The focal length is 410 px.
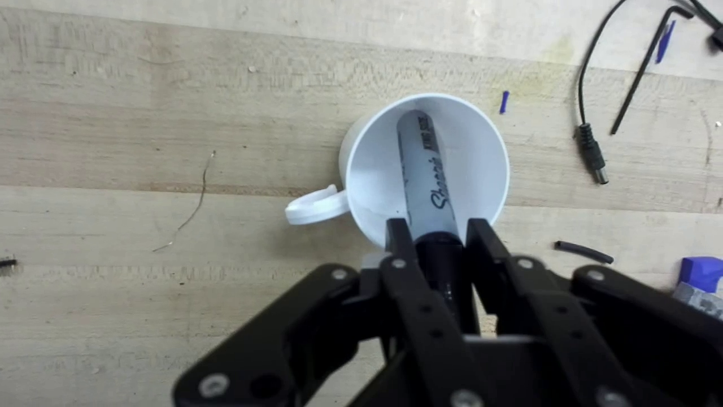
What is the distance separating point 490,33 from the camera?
0.829 feet

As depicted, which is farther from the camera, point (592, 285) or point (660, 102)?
point (660, 102)

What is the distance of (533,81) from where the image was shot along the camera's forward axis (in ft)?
0.863

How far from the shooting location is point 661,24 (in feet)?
0.879

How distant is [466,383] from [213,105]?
0.214 m

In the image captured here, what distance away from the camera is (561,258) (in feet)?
0.959

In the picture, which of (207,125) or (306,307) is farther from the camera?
(207,125)

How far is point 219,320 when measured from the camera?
264 mm

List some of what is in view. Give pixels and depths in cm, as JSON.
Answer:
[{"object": "marker", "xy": [426, 175], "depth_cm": 19.4}, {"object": "hex key", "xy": [637, 79], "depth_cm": 27.2}]

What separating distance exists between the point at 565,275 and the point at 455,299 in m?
0.184

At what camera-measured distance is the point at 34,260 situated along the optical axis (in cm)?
24.0

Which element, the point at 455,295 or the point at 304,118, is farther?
the point at 304,118

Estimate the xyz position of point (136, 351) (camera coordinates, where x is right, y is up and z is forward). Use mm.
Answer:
(-142, -92, 260)

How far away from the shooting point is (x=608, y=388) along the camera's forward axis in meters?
0.072

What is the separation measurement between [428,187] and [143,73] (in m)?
0.169

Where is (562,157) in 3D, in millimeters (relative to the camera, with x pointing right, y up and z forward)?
(132, 31, 277)

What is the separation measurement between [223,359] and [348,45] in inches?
7.87

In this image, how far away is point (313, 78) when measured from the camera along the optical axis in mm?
242
